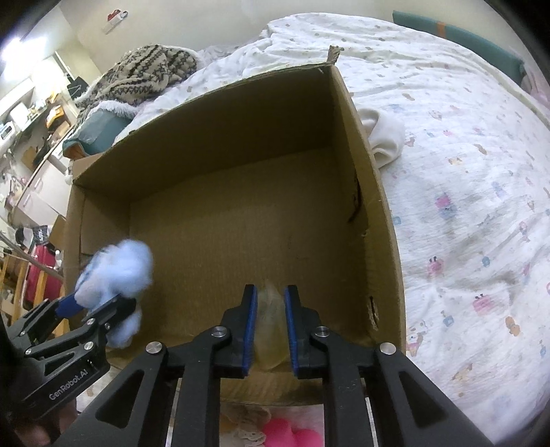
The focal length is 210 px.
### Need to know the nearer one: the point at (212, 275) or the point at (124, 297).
the point at (124, 297)

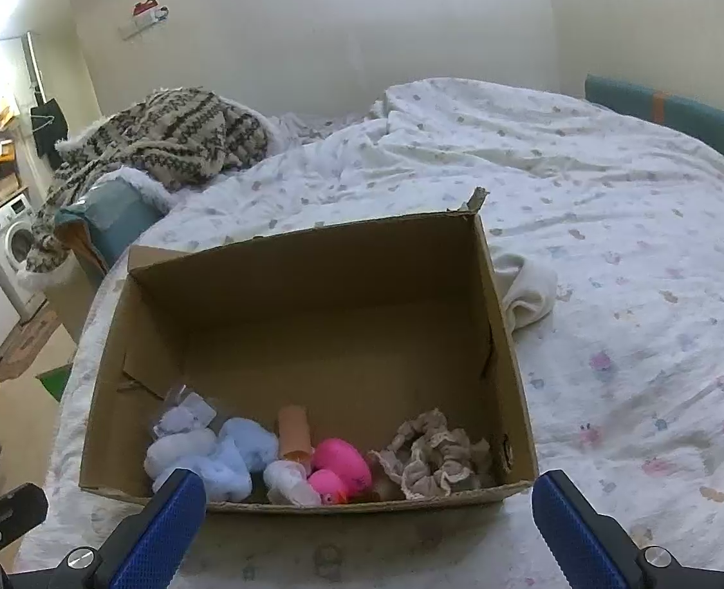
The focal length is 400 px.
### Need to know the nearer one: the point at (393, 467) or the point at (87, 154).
the point at (393, 467)

